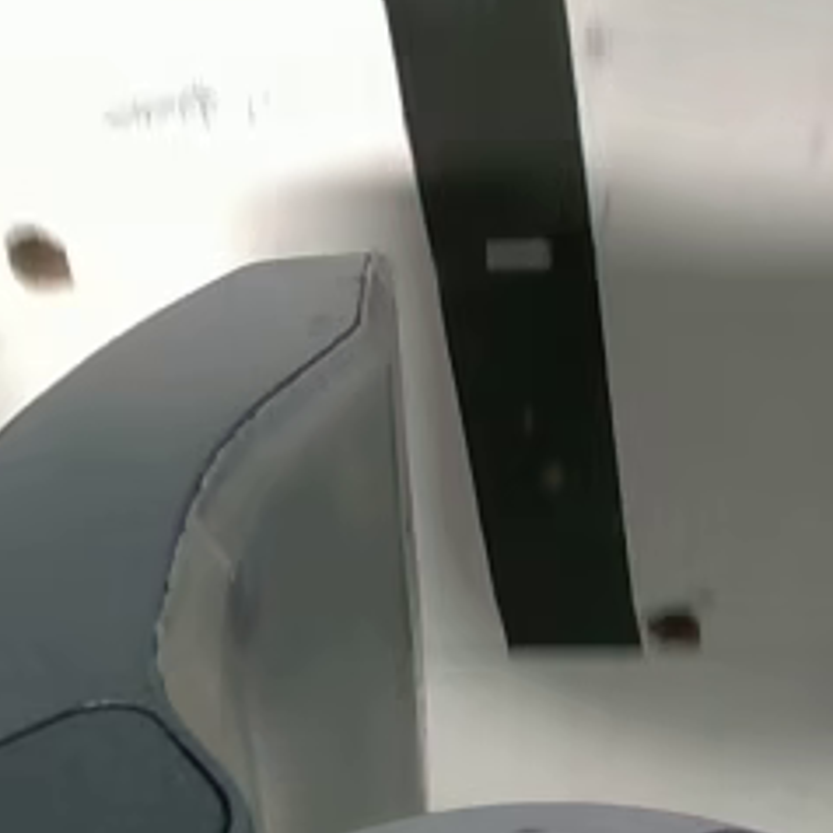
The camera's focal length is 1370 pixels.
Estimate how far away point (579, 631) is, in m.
0.202
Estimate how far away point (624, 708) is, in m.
0.211
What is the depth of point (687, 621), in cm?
19.7
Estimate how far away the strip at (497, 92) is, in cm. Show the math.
Actual span ~ 2.0 cm
Edge pixels: (402, 111), (571, 79)
Span in the image = sqrt((571 - 402)**2 + (111 - 79)**2) = 172 px
Depth = focal length * actual span / span in the image = 1370 * 2.0 / 172 = 15.9 cm
